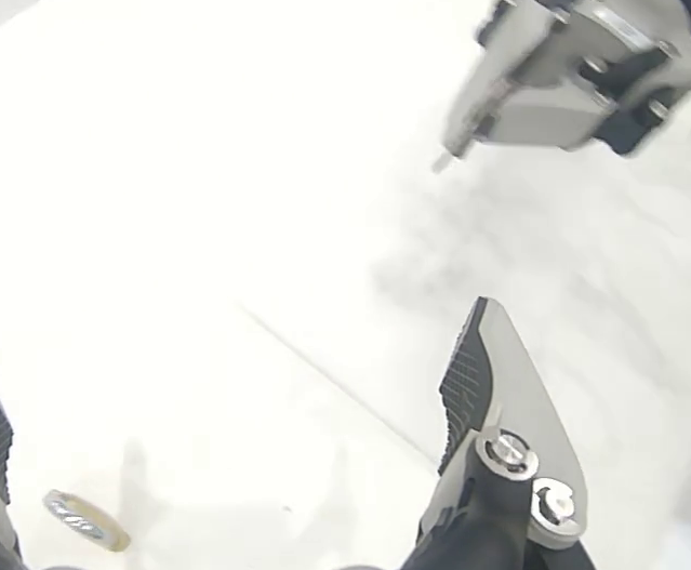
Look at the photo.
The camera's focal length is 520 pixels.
Checking point 589,150 against point 374,505, the farther from the camera turns out to be point 589,150.
The estimated depth of point 15,450 from the camera is 25 cm.
Point 517,362 is at a depth of 11 cm.
The scene depth at point 248,93 is 40 cm.
The camera is separated from point 87,425 by 27 cm.
